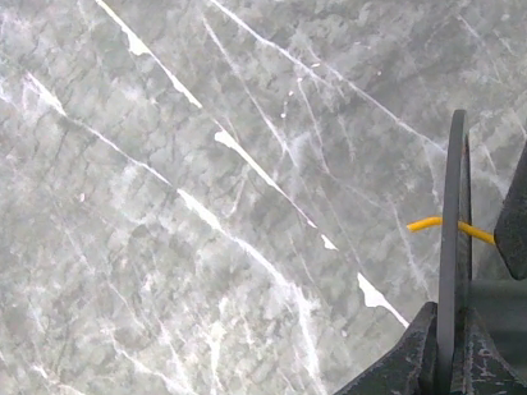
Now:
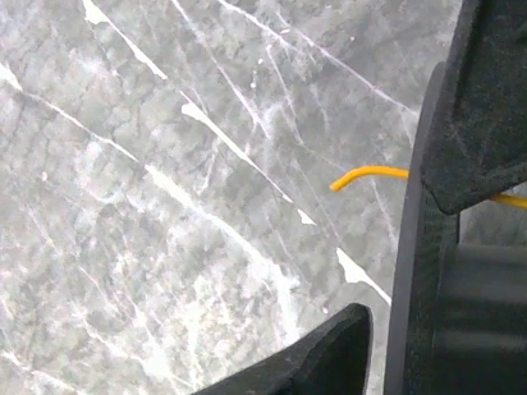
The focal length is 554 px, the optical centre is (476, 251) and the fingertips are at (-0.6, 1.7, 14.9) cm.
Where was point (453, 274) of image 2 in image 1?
[477, 308]
